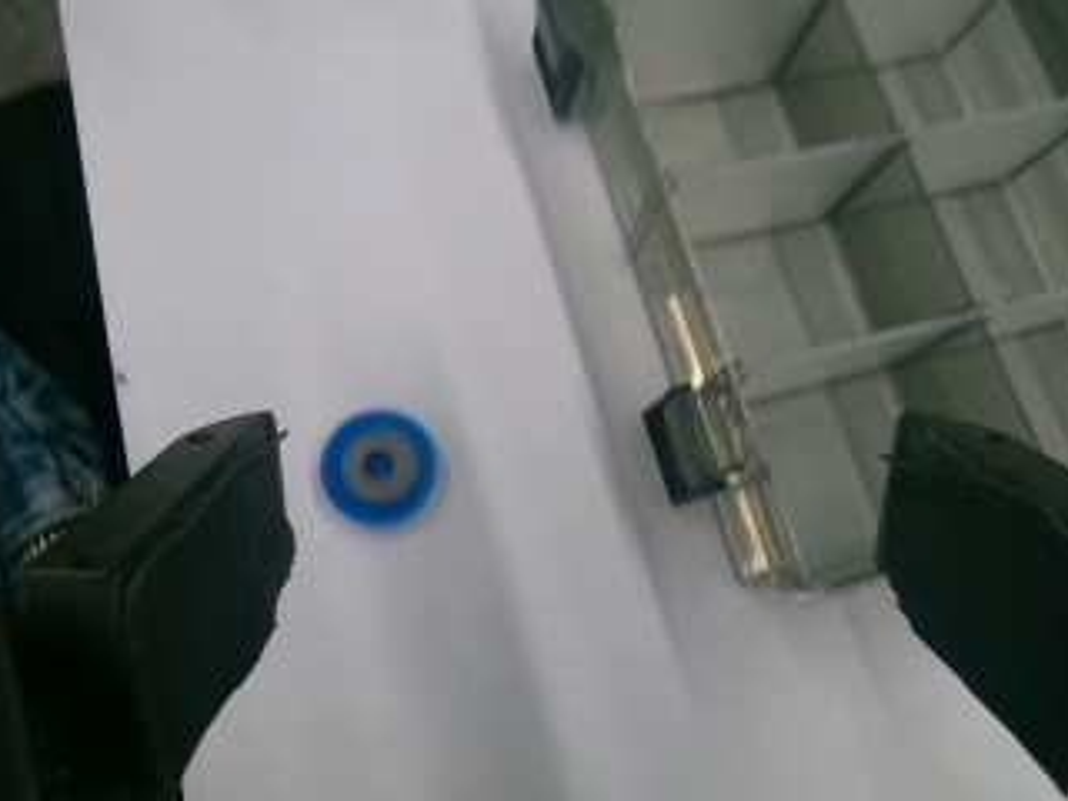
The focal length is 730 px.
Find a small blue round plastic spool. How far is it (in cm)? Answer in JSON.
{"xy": [382, 455], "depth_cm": 18.0}
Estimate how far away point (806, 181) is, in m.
0.184
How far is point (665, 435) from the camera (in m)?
0.177
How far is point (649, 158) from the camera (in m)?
0.171
